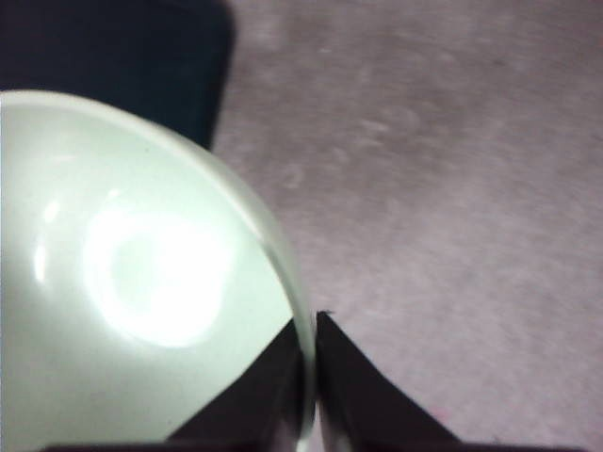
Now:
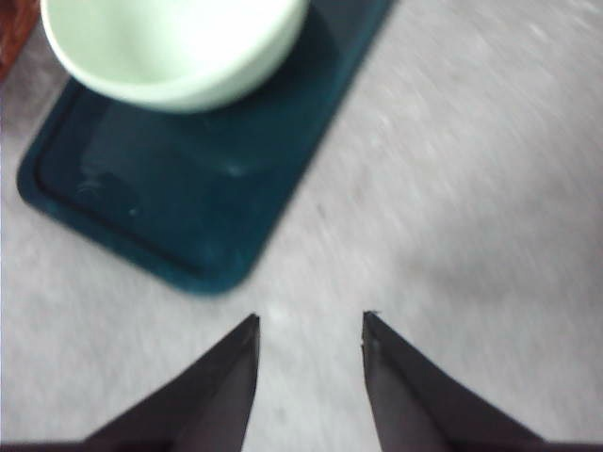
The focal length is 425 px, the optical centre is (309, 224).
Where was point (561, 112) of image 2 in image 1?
[369, 234]
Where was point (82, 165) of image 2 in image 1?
out of view
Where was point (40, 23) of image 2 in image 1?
out of view
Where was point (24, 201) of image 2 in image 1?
out of view
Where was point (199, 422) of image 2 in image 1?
on the gripper
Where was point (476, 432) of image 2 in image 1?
on the gripper
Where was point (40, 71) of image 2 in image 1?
out of view
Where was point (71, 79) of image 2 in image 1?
out of view
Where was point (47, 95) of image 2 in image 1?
out of view
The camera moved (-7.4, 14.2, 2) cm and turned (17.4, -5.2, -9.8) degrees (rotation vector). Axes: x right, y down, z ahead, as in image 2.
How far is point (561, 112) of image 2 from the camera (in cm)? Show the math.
In image 1: (369, 234)
Lens distortion: small
Corrected for the turn = (369, 234) rotated by (-17.4, 5.2, 9.8) degrees = (399, 384)
Parallax in y = 384 - 112 = 272 px
Pixels from centre = 384 - 224 = 160 px
Depth = (focal length * move down - pixels from centre * move ahead) / parallax = (425 * 14.2 - 160 * 2) / 272 = (6035 - 320) / 272 = 5715 / 272 = 21.0 cm
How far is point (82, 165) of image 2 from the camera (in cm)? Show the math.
In image 1: out of view, so can't triangulate
Depth ~ 25.4 cm
